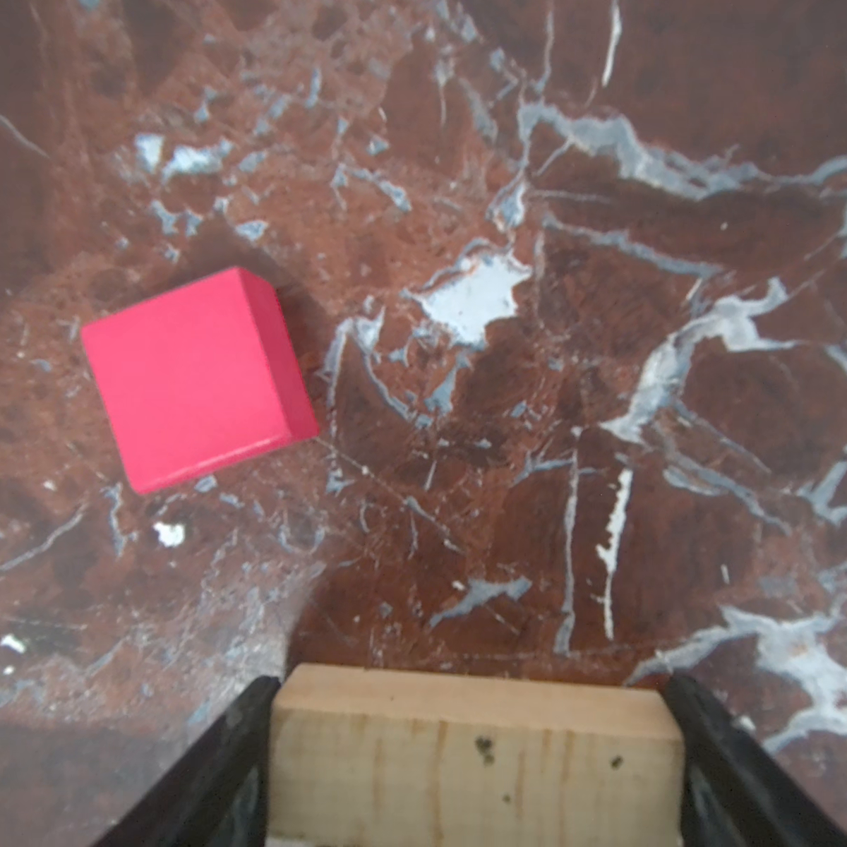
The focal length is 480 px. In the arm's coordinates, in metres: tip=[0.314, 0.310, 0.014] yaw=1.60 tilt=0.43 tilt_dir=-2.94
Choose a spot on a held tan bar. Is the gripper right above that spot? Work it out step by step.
Held tan bar: at (478, 756)
Going straight down, the gripper lands at: (461, 699)
Error right in the picture ≈ 0.004 m
Error up in the picture ≈ -0.003 m
Picture right, in the arm's axes = (cos(yaw), sin(yaw)) = (cos(1.60), sin(1.60)) = (-0.029, 1.000)
Picture up, in the arm's axes = (-sin(yaw), cos(yaw)) = (-1.000, -0.029)
Move = error right · picture right + error up · picture up = 0.004 · (-0.029, 1.000) + (-0.003) · (-1.000, -0.029) = (0.003, 0.004) m
Goal = tip + move = (0.314, 0.310) + (0.003, 0.004) = (0.317, 0.314) m
Distance to move = √(0.003² + 0.004²) = 0.005 m
Lined up (within 0.02 m)? 0.005 < 0.02, so yes
